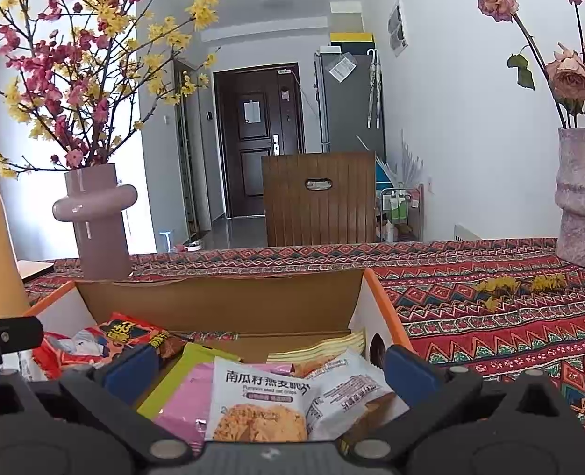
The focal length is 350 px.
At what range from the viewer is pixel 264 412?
0.540 feet

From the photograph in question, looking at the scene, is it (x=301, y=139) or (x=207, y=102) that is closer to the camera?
(x=207, y=102)

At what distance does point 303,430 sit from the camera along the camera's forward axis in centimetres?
16.0

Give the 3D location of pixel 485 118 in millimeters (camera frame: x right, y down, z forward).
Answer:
(709, -448, 1084)

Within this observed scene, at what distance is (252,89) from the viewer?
4.488 meters

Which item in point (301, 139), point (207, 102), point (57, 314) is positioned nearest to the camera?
point (57, 314)

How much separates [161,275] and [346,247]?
33.0 centimetres

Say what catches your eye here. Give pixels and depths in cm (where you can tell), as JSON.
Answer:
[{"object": "green pack", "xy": [187, 367]}, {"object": "pumpkin seed crisp pack", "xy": [260, 400], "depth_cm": 16.9}, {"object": "pink pack", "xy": [187, 405], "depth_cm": 18.4}]

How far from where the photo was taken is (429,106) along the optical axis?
1688 mm

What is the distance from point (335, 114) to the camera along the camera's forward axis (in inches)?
115.21

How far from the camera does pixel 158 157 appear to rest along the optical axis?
2.921 m

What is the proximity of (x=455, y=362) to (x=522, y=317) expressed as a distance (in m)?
0.132

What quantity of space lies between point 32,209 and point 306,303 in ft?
11.686

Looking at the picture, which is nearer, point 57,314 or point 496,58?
point 57,314

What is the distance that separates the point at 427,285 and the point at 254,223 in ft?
13.283

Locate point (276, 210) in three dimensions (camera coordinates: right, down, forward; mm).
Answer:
(-54, -92, 1203)

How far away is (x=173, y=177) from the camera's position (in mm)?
3265

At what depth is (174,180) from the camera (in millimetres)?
3290
